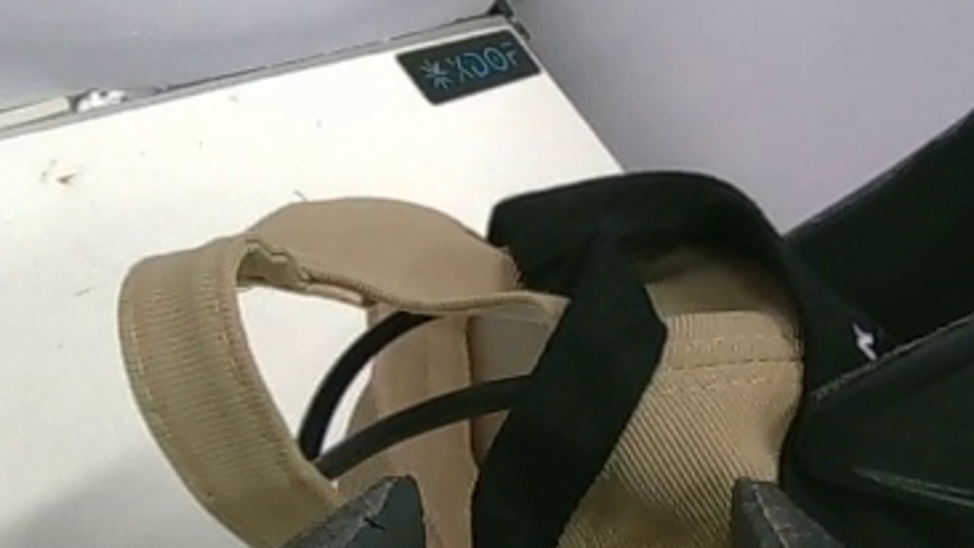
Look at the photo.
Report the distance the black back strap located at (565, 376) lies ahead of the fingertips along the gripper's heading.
Still 0.7in.
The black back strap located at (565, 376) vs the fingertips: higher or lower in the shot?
In the shot, the black back strap located at (565, 376) appears higher than the fingertips.
